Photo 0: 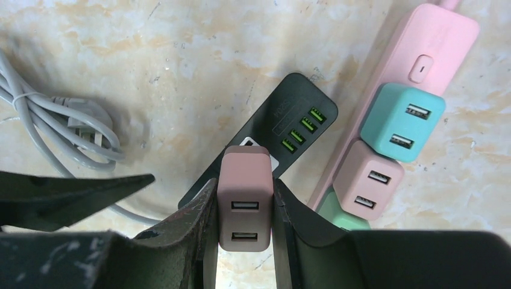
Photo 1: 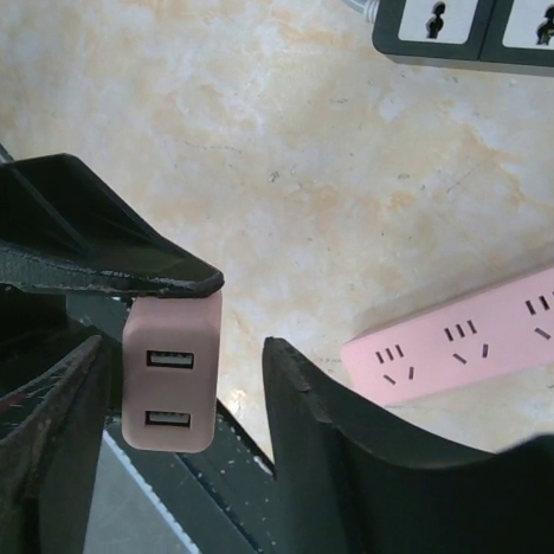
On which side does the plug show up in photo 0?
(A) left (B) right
B
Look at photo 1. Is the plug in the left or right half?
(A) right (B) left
B
